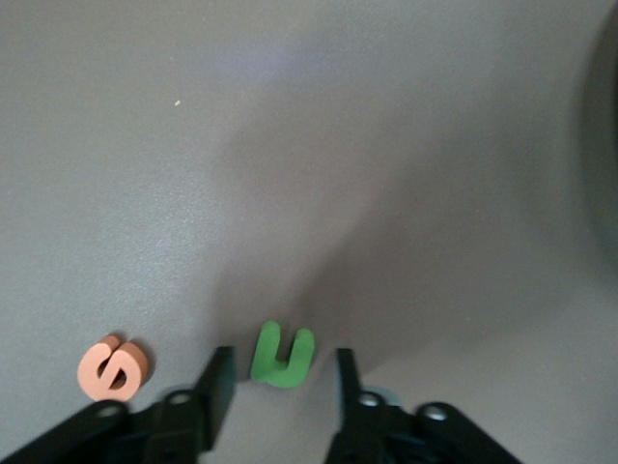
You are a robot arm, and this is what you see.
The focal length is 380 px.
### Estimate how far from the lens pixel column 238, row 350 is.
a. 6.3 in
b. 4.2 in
a

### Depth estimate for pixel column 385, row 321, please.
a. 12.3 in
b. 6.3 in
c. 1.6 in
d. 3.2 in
b

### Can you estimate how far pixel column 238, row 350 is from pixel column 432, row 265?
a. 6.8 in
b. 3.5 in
b

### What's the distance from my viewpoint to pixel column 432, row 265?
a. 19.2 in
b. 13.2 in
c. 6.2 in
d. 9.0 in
c

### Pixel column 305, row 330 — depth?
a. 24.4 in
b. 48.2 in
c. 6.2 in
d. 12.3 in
c

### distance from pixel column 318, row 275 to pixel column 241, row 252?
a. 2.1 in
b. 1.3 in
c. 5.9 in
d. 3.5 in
b

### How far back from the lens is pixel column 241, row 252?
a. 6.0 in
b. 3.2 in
a

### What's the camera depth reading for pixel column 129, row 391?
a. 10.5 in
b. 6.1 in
b

